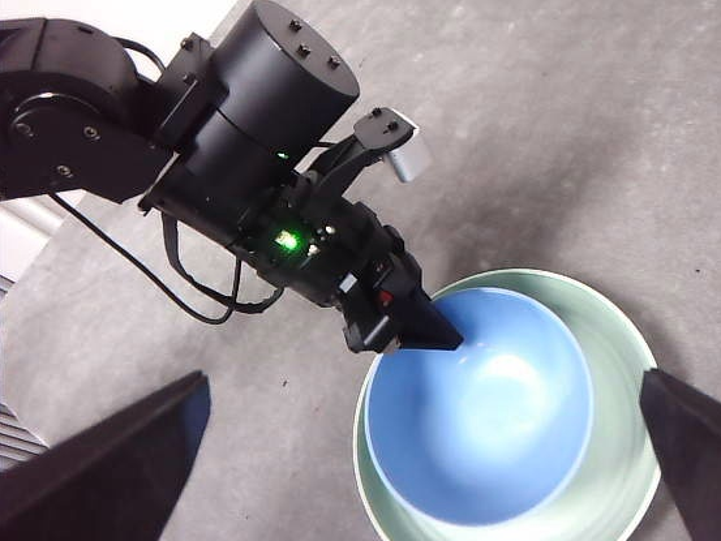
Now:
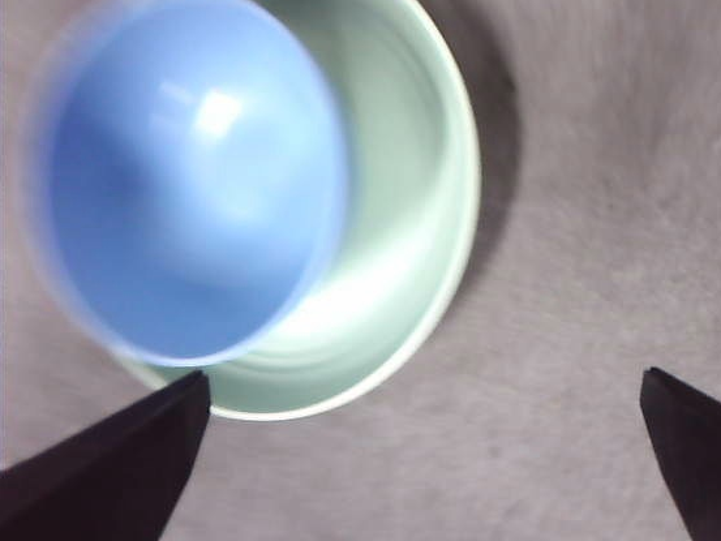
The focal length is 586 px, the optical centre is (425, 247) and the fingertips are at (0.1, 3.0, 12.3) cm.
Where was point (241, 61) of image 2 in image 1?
[522, 342]
